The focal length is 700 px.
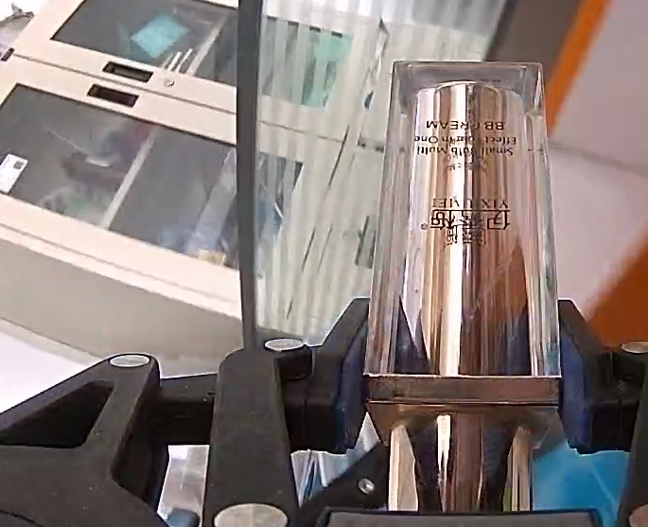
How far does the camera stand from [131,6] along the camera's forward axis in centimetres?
156.9

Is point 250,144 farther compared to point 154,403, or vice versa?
point 250,144

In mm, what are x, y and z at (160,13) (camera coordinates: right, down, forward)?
(-404, -571, 1574)

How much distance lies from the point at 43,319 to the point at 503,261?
1.467 metres

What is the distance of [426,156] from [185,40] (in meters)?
1.507

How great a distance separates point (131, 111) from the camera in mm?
1376

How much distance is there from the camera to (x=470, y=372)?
12.1 centimetres

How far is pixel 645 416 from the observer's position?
0.075m

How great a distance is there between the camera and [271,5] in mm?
584

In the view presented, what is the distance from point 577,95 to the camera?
40.0 cm

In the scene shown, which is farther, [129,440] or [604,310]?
[604,310]

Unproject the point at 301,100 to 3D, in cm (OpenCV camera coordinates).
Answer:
(-2.4, -15.6, 67.2)

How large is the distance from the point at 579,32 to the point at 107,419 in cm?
35.9

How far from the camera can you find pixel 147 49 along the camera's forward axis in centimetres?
150.0

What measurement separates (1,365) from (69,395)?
5.265ft

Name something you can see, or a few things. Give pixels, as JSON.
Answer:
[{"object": "mirror-finished BB cream bottle", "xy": [469, 220]}]

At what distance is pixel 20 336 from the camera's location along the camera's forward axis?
60.94 inches

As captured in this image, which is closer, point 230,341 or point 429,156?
point 429,156
